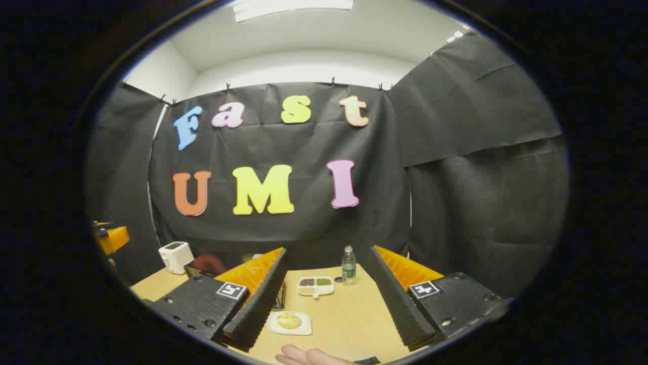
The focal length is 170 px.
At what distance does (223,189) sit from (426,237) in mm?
1267

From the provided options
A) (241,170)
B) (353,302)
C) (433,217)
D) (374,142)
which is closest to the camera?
(353,302)

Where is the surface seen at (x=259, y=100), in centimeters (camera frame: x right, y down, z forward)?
(-47.9, -71.0, 96.6)

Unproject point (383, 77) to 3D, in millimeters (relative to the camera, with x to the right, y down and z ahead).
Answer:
(592, -1240, 1213)

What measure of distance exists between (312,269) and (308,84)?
1.487 metres

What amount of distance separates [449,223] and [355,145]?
78.3cm

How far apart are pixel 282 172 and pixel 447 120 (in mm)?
1006

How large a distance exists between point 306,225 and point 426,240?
0.734 metres

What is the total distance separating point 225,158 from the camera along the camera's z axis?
0.874 meters

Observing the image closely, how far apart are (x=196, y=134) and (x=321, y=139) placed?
942mm

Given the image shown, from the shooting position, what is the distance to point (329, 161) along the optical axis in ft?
3.264

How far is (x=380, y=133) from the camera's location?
1059 mm

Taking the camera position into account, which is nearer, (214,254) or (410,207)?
(214,254)

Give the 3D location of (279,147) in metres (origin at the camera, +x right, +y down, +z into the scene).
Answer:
(-0.279, -0.272, 0.952)

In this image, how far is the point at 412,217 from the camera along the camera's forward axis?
948 mm

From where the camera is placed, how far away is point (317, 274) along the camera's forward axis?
29.13 inches

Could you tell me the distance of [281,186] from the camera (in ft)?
3.037

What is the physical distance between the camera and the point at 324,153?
3.250 ft

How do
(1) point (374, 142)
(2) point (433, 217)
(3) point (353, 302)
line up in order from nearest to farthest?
(3) point (353, 302) < (2) point (433, 217) < (1) point (374, 142)

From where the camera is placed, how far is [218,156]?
869mm

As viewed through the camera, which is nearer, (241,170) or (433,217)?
(433,217)

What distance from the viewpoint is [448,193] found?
65.2cm

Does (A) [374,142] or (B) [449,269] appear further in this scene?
(A) [374,142]
